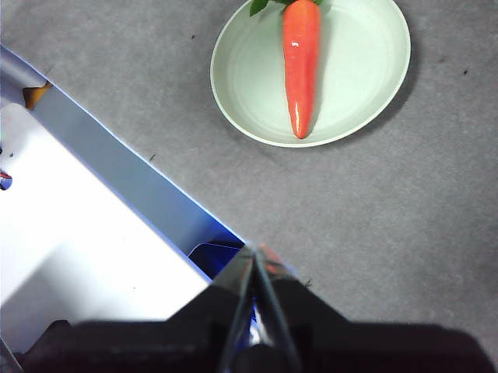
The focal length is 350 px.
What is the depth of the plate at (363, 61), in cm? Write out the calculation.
True size ≈ 19.3 cm
Edges: (210, 73), (405, 73)
Size in the image = 405 - 210 = 195 px
Depth = focal length · true size / size in the image = 350 · 19.3 / 195 = 34.6 cm
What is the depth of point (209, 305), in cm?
8.6
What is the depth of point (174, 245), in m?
0.38
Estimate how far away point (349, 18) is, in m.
0.37
